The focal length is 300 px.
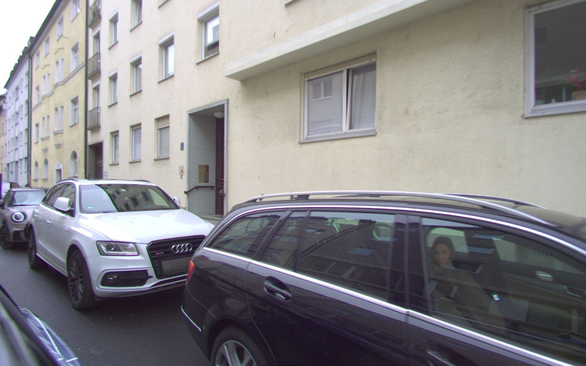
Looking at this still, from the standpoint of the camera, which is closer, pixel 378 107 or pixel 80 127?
pixel 378 107

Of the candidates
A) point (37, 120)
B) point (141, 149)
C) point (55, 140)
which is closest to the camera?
point (141, 149)

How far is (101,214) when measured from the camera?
162 inches

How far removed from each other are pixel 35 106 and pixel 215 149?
2750 centimetres

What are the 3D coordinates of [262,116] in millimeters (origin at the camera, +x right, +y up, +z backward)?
(-646, 1607, -7665)

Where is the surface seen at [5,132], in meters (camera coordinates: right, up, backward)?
(-39.40, 6.74, -42.42)

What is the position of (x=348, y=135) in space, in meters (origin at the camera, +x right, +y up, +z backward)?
(1.21, 0.92, -6.15)

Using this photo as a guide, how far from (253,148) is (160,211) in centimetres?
358

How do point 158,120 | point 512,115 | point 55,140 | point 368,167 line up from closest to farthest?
point 512,115 < point 368,167 < point 158,120 < point 55,140

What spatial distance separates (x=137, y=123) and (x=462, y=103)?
12095 millimetres

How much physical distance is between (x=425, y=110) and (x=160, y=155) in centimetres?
977

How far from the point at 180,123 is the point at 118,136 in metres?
6.83

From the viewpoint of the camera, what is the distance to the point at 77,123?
18.4 meters

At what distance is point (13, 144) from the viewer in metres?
36.0

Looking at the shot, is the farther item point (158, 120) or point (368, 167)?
point (158, 120)

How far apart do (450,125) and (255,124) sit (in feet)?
15.1

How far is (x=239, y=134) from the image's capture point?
8.27 metres

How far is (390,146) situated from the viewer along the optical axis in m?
5.41

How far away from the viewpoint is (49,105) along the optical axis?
2394 cm

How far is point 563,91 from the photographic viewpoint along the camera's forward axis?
4.22m

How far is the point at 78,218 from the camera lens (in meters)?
4.01

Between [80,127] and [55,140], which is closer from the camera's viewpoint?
[80,127]

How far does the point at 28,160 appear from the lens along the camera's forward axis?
2889 centimetres
